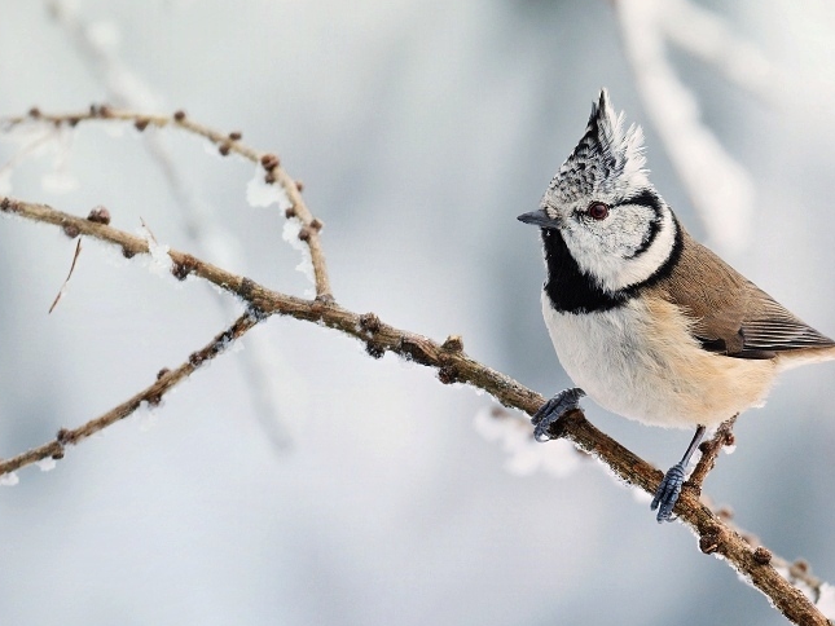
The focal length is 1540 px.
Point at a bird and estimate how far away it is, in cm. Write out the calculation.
Pixel: (654, 303)
Endpoints: (556, 172), (735, 415)
Apparent size = √((735 - 556)² + (415 - 172)²) = 302 px
Real size ≈ 6.9 cm
Depth = focal length · real size / apparent size = 1540 · 6.9 / 302 = 35.2 cm
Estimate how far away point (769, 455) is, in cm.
51.1
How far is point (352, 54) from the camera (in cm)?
50.8
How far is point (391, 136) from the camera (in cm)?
50.5
